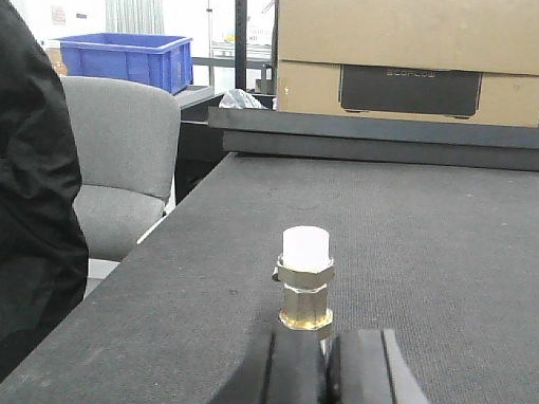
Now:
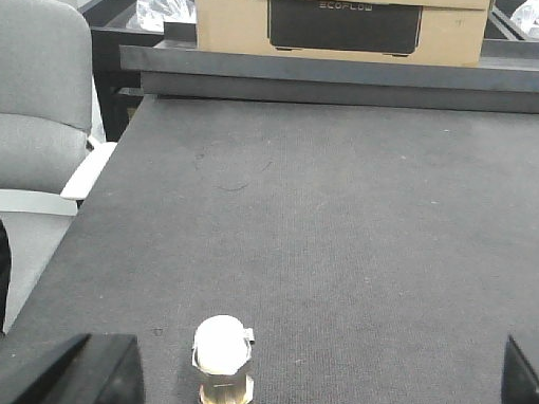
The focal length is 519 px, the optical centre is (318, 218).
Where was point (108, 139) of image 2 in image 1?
hidden
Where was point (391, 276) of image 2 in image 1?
[466, 269]
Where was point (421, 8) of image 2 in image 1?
[481, 74]
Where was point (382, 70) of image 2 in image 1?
[444, 129]
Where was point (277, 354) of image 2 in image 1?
[352, 313]
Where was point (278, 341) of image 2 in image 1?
[353, 305]
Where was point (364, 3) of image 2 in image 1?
[427, 70]
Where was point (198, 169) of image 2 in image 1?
[271, 196]
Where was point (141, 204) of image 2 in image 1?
[219, 215]
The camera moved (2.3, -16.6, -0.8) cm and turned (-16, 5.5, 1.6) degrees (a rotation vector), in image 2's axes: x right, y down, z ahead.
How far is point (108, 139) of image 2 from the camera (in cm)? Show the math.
Same point in image 1: hidden, so can't triangulate
Depth by eye: about 144.2 cm
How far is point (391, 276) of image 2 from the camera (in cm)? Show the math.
Same point in image 1: (466, 269)
Lens distortion: small
Corrected for the turn = (466, 269) rotated by (16, -5.5, -1.6) degrees = (414, 120)
Disparity in y = 120 - 276 = -156 px
Pixels from centre = 120 - 218 = -98 px
Depth = (focal length * move down - pixels from centre * move ahead) / disparity = (519 * (-16.6) - (-98) * (-0.8)) / (-156) = (-8615.4 - 78.4) / (-156) = -8693.8 / (-156) = 55.7 cm
